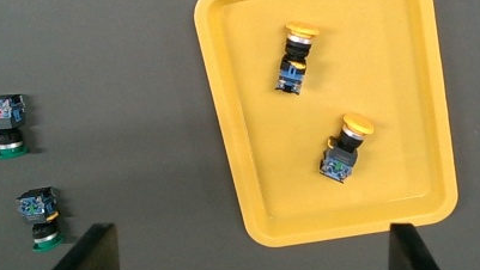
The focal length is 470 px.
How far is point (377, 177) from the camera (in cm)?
58.6
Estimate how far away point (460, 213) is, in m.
0.591
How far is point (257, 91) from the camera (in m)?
0.569
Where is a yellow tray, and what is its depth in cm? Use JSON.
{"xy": [374, 63], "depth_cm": 55.2}
